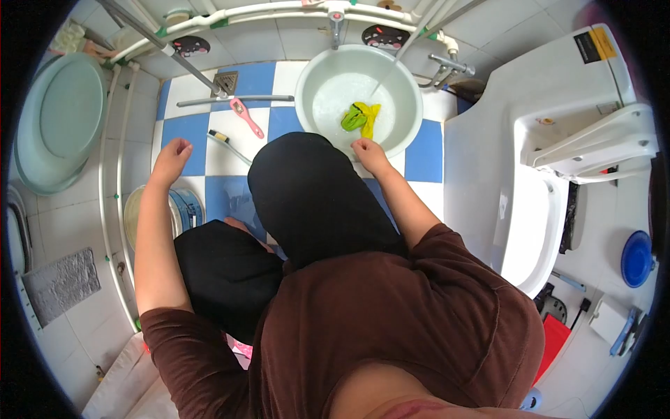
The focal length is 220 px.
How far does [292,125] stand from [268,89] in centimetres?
18.1

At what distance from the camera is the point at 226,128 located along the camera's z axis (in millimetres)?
673

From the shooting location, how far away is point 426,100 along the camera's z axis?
0.72 metres

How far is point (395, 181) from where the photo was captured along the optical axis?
1.449 ft

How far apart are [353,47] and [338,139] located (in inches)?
13.05

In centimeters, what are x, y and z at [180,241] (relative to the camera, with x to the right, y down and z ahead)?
(-29.0, 6.4, 32.2)

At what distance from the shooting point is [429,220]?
0.41 meters

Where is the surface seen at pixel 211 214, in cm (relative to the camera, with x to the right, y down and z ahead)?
(-46.6, 2.9, 70.9)

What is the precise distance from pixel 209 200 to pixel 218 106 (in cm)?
35.9

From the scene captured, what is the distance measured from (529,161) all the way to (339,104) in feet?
2.02

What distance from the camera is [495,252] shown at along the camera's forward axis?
18.28 inches

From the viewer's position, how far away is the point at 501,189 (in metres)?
0.45

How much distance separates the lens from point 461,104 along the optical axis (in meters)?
0.73

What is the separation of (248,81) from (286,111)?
0.696 feet

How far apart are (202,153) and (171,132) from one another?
0.20 metres

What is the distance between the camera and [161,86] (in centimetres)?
58.6

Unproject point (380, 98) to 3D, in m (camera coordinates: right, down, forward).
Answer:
(0.159, -0.389, 0.694)

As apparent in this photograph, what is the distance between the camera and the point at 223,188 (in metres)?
0.71
